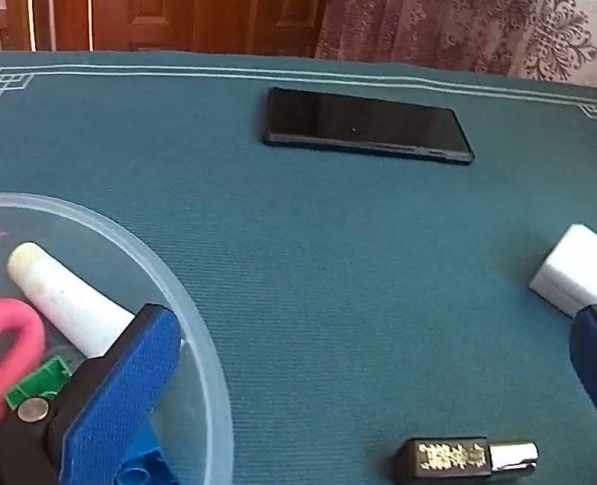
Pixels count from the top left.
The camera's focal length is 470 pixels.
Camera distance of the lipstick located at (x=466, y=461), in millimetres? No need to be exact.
166 millimetres
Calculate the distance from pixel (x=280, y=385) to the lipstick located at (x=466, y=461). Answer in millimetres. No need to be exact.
87 millimetres
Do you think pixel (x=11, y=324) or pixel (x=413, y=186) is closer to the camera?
Pixel (x=11, y=324)
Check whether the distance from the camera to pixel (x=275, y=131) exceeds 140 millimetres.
Yes
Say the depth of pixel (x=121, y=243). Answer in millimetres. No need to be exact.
203 millimetres
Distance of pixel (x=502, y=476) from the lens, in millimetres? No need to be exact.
166 millimetres
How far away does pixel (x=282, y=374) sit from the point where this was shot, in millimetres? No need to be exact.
211 millimetres
